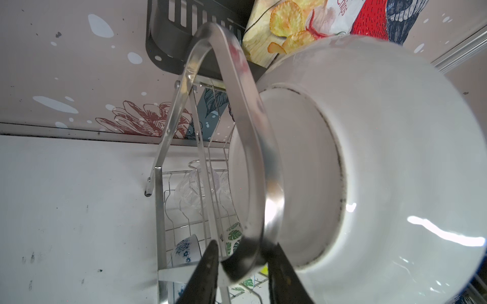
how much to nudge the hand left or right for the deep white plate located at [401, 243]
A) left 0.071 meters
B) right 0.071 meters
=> B
